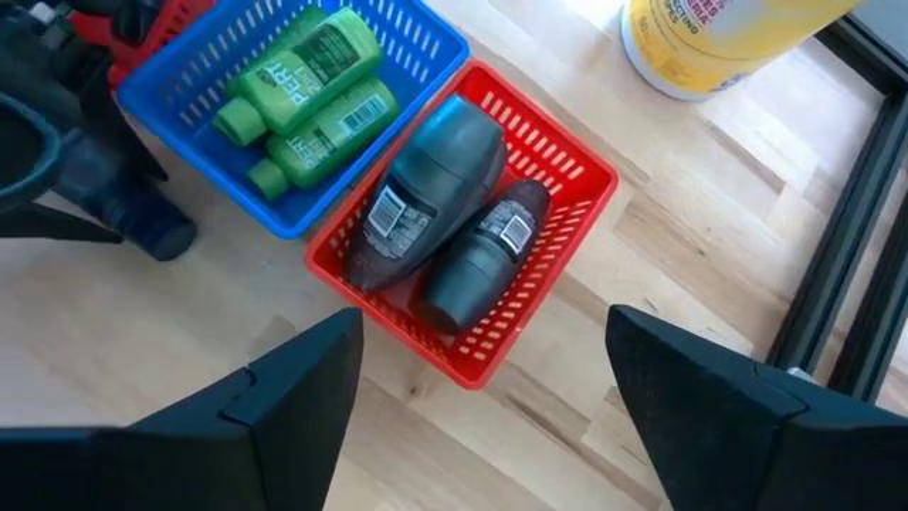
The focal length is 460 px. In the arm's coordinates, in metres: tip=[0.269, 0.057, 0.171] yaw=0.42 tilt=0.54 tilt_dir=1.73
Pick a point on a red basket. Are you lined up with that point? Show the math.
Red basket: pixel (569, 185)
Where the gripper would land: (424, 330)
Gap right in the picture ≈ 0.090 m
Gap up in the picture ≈ 0.092 m
Picture right, in the arm's axes = (cos(yaw), sin(yaw)) = (cos(0.42), sin(0.42)) = (0.913, 0.408)
Picture up, in the arm's axes = (-sin(yaw), cos(yaw)) = (-0.408, 0.913)
Move = gap right × picture right + gap up × picture up = 0.090 × (0.913, 0.408) + 0.092 × (-0.408, 0.913) = (0.045, 0.121) m
New position = tip + move = (0.269, 0.057) + (0.045, 0.121) = (0.314, 0.178) m
Distance to move = √(0.045² + 0.121²) = 0.129 m
Lined up (within 0.02 m)? 0.129 ≥ 0.02, so no
